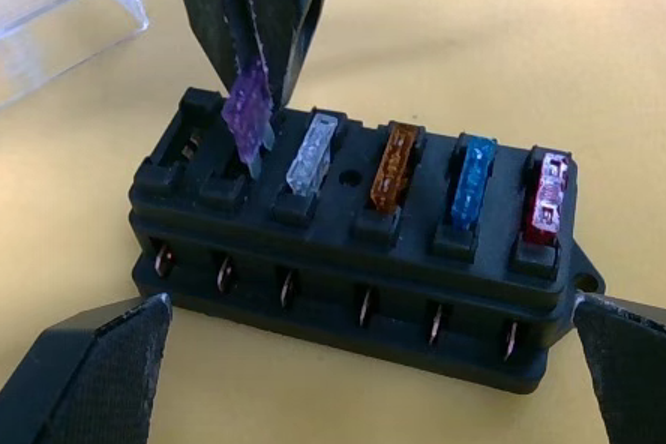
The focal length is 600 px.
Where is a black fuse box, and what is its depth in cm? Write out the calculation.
Location: (411, 290)
Edges: (136, 172), (602, 289)
Size in the image = √((602 − 136)² + (289 − 172)²) = 480 px
Physical size ≈ 10.5 cm
Distance from the camera = focal length × physical size ÷ size in the image = 600 × 10.5 ÷ 480 = 13.1 cm
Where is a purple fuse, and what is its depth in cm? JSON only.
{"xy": [248, 110], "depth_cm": 11.4}
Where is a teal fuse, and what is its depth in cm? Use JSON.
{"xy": [482, 149], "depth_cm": 12.7}
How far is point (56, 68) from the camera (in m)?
0.19
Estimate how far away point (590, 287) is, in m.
0.14
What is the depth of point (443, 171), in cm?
13.1
